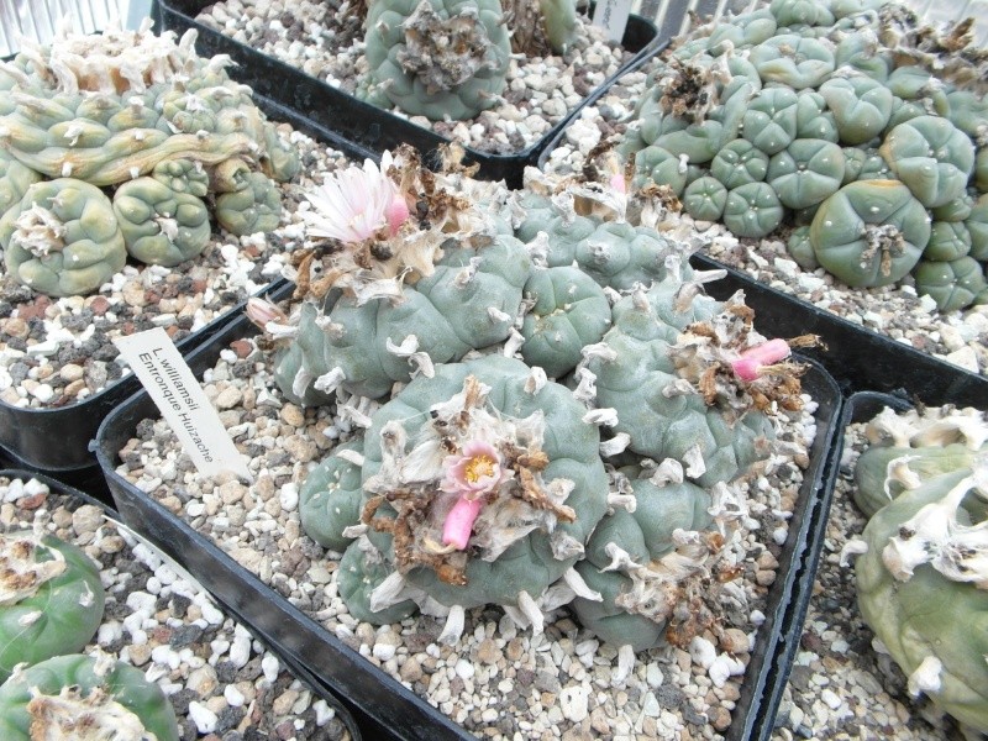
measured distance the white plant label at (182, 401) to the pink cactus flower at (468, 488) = 12.0 cm.
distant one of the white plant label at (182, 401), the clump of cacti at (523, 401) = The white plant label.
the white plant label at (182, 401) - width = 1.4 cm.
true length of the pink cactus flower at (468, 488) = 2.5 cm.
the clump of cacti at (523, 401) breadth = 14.1 cm.
